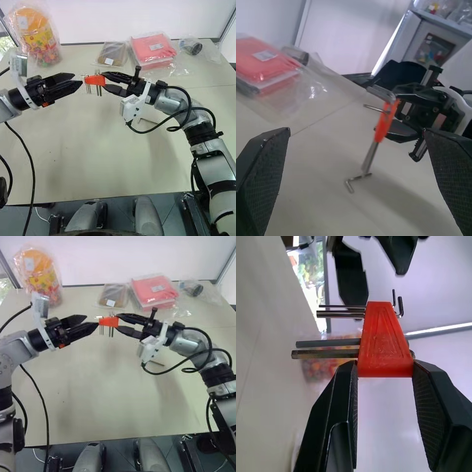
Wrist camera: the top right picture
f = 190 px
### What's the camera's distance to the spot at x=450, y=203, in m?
0.079 m.

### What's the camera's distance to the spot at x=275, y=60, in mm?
479 mm.

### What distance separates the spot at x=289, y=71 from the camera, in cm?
49.2 cm.

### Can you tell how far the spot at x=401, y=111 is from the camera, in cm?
22.9 cm.

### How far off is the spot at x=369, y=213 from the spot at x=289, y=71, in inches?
15.0 in.

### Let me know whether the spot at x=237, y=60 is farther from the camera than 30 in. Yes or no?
No.

